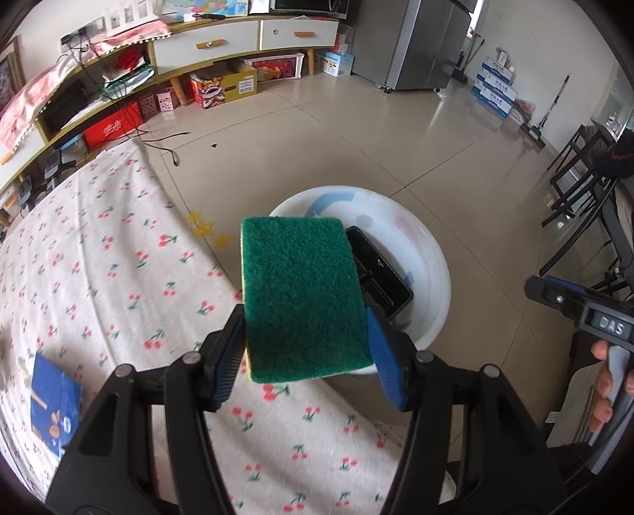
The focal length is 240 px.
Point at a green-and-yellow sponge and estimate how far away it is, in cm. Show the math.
Pixel: (304, 311)
Edges: (244, 302), (360, 290)
Size in the image = √((360 - 244)² + (302 - 290)²) = 117 px
True size ≈ 5.6 cm
Depth = focal length · true size / size in the image = 240 · 5.6 / 117 = 11.5 cm
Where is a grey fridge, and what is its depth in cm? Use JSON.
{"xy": [397, 58], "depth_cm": 96.7}
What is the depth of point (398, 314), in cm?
26.2
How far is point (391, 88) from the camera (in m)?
1.136
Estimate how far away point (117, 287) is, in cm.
15.6
